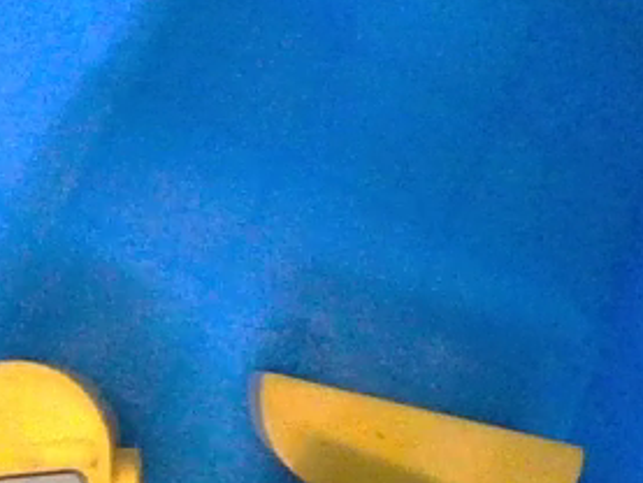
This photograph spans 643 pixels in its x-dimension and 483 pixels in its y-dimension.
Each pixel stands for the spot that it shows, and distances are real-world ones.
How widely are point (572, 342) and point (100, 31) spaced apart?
129mm

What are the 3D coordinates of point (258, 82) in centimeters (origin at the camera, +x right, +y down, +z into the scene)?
(-1.5, -3.8, 21.7)

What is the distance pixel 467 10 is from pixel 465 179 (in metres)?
0.04

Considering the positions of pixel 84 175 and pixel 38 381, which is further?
pixel 84 175

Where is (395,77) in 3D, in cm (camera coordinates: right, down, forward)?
(1.8, -4.0, 22.2)

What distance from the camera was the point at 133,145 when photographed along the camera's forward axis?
210mm

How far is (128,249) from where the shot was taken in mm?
207

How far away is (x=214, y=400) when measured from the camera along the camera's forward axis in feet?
0.67

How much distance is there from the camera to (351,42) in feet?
0.73

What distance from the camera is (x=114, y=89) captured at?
0.21m

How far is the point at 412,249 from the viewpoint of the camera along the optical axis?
217mm

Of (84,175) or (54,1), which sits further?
(84,175)

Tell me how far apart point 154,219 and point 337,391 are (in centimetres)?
5.7

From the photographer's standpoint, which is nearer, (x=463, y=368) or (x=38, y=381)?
(x=38, y=381)

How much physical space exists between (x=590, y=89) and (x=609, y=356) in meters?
0.06

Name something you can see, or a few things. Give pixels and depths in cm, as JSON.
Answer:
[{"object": "blue tray", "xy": [395, 15], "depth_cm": 22.4}]

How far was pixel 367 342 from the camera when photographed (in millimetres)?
212

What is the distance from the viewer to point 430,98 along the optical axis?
22.3 centimetres
